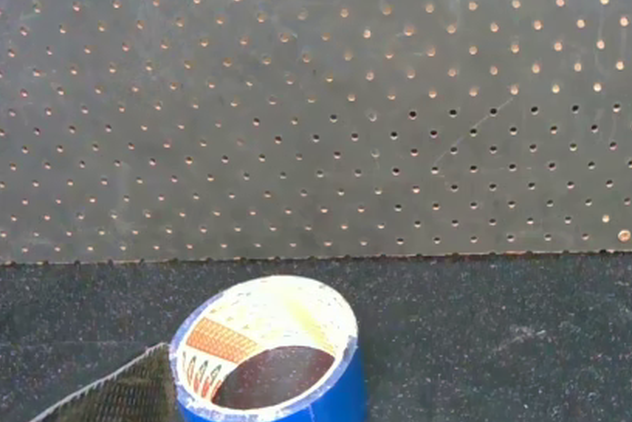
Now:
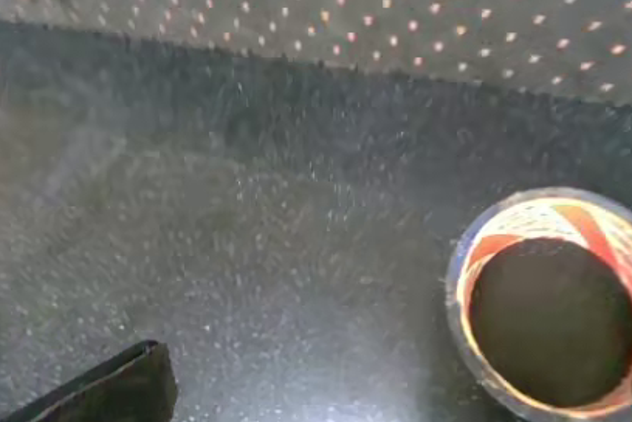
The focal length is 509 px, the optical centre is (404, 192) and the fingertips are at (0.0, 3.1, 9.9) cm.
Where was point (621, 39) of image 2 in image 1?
[323, 201]
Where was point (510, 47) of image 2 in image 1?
[253, 221]
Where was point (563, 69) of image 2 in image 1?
[294, 233]
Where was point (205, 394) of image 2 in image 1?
out of view
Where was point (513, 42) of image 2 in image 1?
[255, 216]
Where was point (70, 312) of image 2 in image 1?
out of view
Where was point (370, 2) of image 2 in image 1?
[150, 198]
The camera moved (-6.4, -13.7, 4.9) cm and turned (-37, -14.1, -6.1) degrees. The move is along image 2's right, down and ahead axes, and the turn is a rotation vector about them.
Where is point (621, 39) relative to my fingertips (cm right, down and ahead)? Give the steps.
Match in image 1: (323, 201)
Lens distortion: small
With the camera's turn undone = (323, 201) rotated by (37, 14.1, 6.1) degrees = (470, -181)
Disparity in y = -181 - 39 = -220 px
Pixels from centre = -181 - 192 = -373 px
Depth = (focal length · move down - pixels from centre · move ahead) / disparity = (509 · (-13.7) - (-373) · 4.9) / (-220) = (-6973.3 - (-1827.7)) / (-220) = -5145.6 / (-220) = 23.4 cm
Right of the camera = (x - centre x) · depth / focal length = (621 - 404) · 23.4 / 509 = 10.0 cm
Down from the camera = (y - centre y) · depth / focal length = (39 - 192) · 23.4 / 509 = -7.0 cm
From the fingertips = (right, down, depth) - fingertips = (10.0, -7.0, 23.4) - (0.0, 3.1, 9.9) = (10.0, -10.1, 13.5) cm
Would the fingertips close on that exact spot? no
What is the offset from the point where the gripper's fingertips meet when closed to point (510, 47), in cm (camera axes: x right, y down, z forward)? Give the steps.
Match in image 1: (253, 221)
Lens distortion: small
With the camera's turn undone = (253, 221) rotated by (37, 14.1, 6.1) degrees = (387, -155)
Disparity in y = -155 - 47 = -202 px
Pixels from centre = -155 - 192 = -347 px
Depth = (focal length · move down - pixels from centre · move ahead) / disparity = (509 · (-13.7) - (-347) · 4.9) / (-202) = (-6973.3 - (-1700.3)) / (-202) = -5273 / (-202) = 26.1 cm
Right of the camera = (x - centre x) · depth / focal length = (510 - 404) · 26.1 / 509 = 5.4 cm
Down from the camera = (y - centre y) · depth / focal length = (47 - 192) · 26.1 / 509 = -7.4 cm
From the fingertips = (right, down, depth) - fingertips = (5.4, -7.4, 26.1) - (0.0, 3.1, 9.9) = (5.4, -10.5, 16.2) cm
Would the fingertips close on that exact spot? no
